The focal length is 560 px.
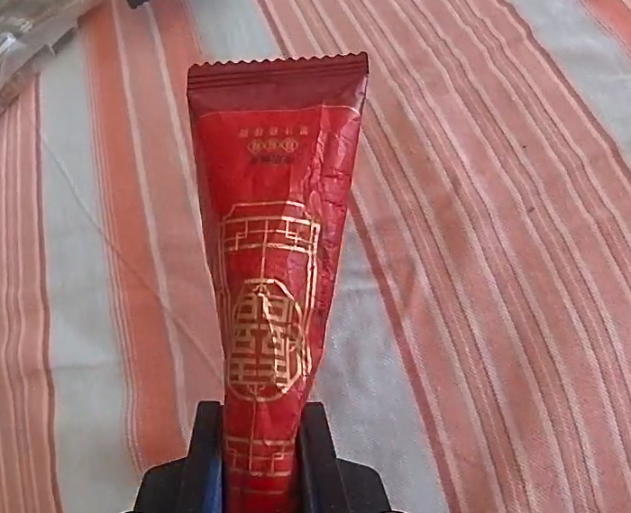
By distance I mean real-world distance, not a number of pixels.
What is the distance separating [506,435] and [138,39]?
20.8cm

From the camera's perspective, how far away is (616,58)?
0.526ft

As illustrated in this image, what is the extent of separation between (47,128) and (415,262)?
16.5 centimetres

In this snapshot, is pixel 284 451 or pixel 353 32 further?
pixel 353 32

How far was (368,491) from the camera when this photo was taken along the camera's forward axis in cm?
8.4

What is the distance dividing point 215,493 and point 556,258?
0.107 m

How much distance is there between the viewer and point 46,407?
0.161 metres

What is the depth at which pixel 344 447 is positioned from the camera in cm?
13.6

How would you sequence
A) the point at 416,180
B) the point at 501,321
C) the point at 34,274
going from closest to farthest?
the point at 501,321
the point at 416,180
the point at 34,274

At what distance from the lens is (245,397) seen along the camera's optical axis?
0.298 ft

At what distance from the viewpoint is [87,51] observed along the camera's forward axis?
0.228 metres

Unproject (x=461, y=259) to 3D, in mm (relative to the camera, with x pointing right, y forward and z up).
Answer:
(40, 148, -1)

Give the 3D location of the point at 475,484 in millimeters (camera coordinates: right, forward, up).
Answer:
(40, 124, -55)

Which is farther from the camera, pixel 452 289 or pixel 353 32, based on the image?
pixel 353 32

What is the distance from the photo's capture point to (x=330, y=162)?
0.099m

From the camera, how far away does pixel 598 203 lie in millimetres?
144

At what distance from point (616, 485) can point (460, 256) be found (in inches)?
2.92

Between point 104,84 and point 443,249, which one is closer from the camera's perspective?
point 443,249

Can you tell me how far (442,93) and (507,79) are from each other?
2.3 cm

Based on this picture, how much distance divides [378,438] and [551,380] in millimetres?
47

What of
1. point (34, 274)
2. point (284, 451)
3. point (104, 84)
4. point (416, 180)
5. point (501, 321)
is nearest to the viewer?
point (284, 451)

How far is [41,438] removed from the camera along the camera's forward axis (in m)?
0.157

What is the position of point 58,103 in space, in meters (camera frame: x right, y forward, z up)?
(-0.111, 0.219, 0.069)
